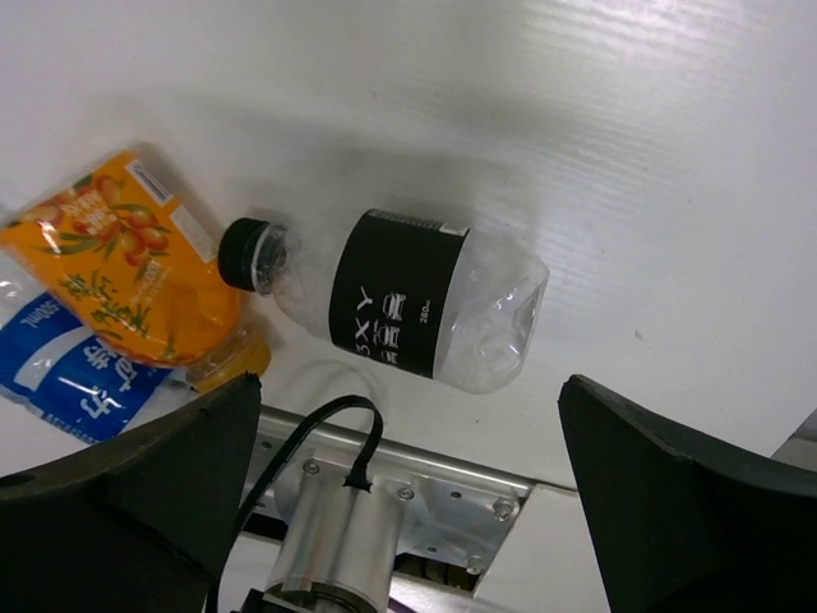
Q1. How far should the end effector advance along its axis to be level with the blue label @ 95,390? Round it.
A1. 5 cm

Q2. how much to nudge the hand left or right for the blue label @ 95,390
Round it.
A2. left: 15 cm

